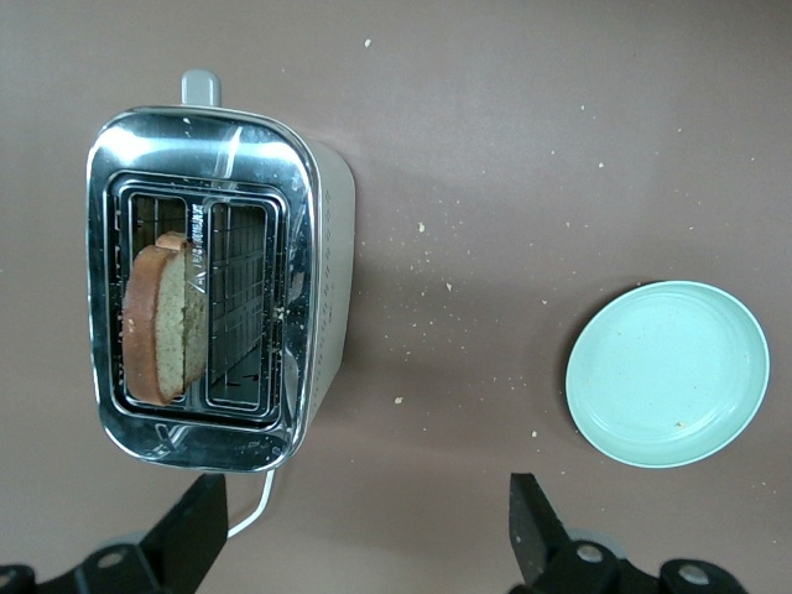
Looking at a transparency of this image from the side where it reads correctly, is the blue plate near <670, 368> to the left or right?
right
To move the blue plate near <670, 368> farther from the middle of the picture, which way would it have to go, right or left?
right
